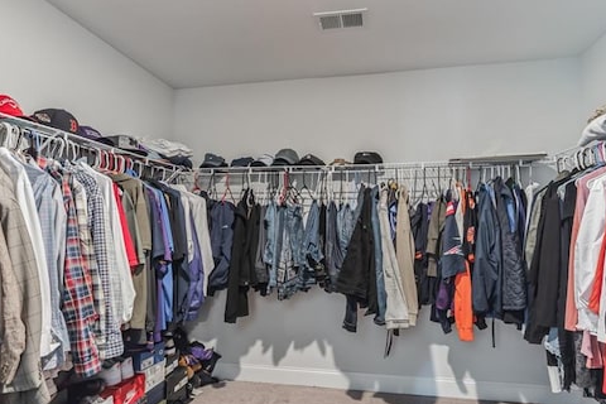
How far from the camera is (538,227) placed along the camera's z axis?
1.92 meters

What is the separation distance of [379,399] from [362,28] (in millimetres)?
2682

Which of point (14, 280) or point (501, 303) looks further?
point (501, 303)

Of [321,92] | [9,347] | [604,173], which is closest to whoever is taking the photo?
[9,347]

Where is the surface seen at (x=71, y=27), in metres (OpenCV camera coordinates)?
(-1.47, -1.10, 2.37)

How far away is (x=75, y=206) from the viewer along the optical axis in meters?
1.63

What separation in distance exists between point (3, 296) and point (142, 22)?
1.90 m

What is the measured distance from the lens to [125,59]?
285cm

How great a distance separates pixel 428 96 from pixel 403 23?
2.56 ft

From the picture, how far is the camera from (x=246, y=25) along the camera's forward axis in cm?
239

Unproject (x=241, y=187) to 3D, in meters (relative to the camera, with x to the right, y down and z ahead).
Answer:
(-0.55, -0.12, 3.21)

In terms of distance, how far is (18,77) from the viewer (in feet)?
6.60

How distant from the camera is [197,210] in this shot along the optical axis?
102 inches

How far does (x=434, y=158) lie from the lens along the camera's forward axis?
9.36 feet

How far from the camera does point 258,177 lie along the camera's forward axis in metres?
3.15

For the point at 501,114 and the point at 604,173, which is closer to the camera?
the point at 604,173

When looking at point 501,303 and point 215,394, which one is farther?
point 215,394

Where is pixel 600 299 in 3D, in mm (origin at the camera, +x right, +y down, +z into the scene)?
(1223, 403, 1373)

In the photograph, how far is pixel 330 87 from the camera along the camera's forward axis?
10.2 ft

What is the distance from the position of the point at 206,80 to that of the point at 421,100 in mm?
1885

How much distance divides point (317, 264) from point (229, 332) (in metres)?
1.14

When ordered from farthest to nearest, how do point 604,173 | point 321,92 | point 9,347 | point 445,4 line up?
1. point 321,92
2. point 445,4
3. point 604,173
4. point 9,347

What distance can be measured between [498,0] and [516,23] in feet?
1.09
